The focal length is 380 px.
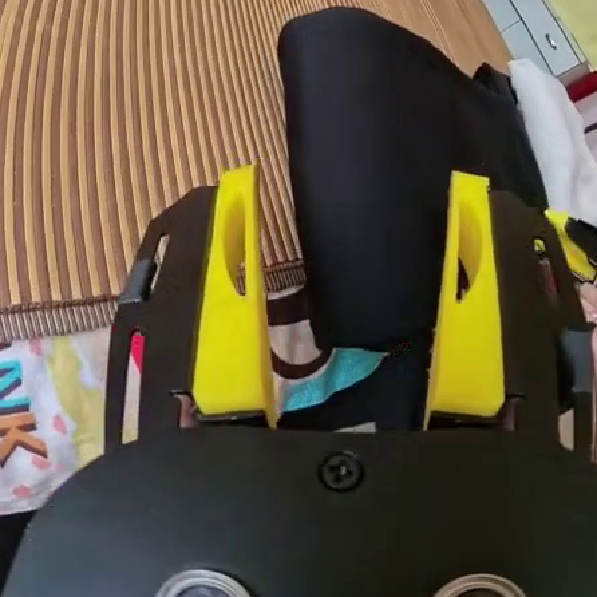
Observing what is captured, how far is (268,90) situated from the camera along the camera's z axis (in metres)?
0.285

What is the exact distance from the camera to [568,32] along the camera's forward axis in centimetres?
156.8

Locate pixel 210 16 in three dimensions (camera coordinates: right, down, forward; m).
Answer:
(-0.084, -0.226, 0.253)

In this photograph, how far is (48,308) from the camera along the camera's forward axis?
169 millimetres

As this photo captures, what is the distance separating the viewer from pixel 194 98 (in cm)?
23.4

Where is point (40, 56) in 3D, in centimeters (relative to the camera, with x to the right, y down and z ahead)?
(-16.3, -12.6, 16.7)

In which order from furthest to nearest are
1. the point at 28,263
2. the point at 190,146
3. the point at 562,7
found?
the point at 562,7 → the point at 190,146 → the point at 28,263

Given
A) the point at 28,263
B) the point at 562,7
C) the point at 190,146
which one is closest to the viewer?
the point at 28,263

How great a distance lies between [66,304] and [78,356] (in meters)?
0.026

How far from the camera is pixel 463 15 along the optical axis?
83.5cm

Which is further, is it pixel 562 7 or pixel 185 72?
pixel 562 7

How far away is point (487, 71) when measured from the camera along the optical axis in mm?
685

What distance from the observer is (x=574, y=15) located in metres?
1.549

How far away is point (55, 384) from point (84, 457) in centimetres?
4.1

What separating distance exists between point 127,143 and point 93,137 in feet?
0.071

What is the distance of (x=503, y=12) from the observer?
5.818ft

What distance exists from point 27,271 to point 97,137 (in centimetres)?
8.4

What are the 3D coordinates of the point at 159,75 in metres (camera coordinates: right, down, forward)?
(-0.101, -0.143, 0.220)

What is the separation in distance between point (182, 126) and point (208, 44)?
86 mm

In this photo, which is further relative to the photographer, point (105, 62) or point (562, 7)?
point (562, 7)

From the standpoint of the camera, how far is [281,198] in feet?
0.875

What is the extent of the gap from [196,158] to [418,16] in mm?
650
